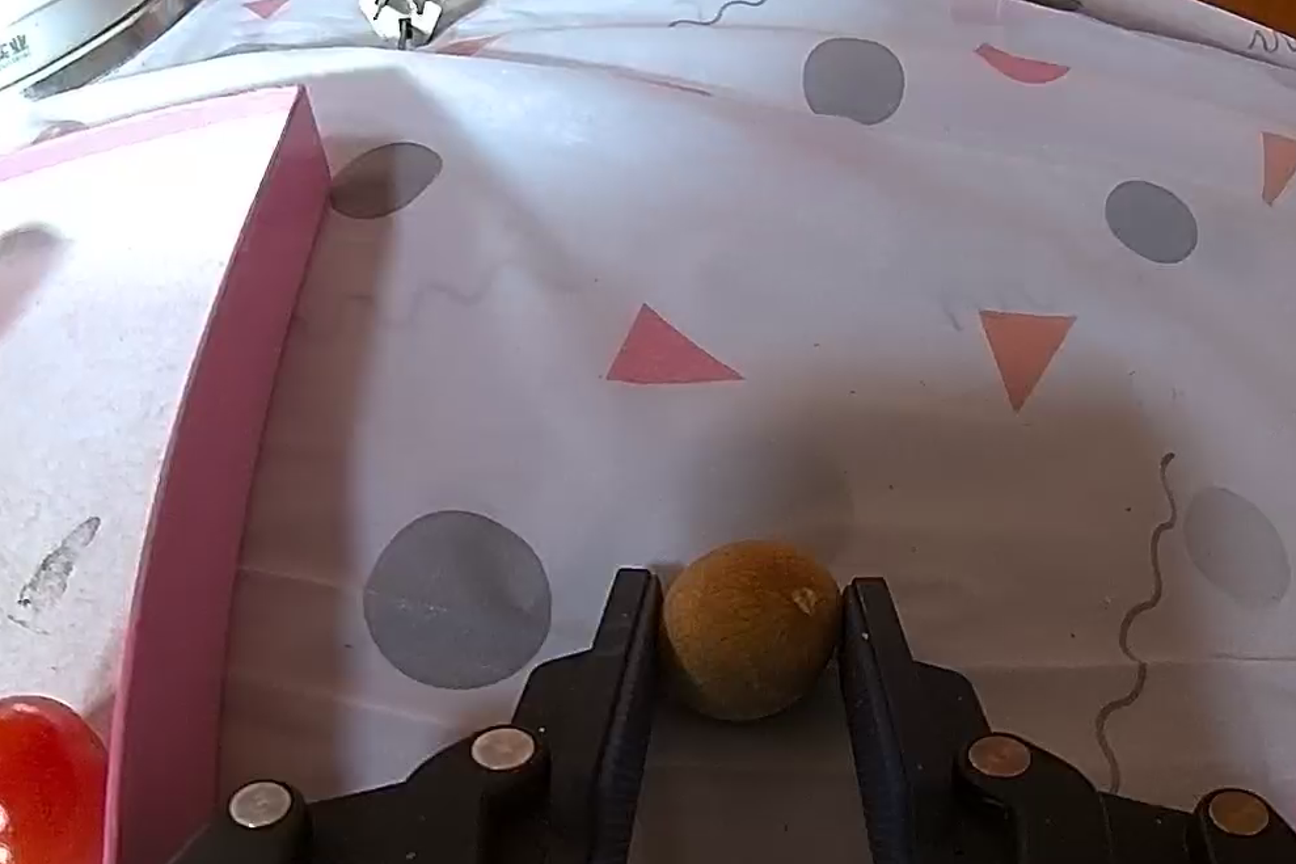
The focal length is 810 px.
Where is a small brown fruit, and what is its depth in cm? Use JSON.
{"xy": [750, 628], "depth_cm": 10.2}
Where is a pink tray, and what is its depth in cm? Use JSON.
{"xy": [210, 471], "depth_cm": 10.1}
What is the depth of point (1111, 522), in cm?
14.6
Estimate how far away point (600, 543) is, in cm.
12.6
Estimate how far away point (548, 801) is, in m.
0.072
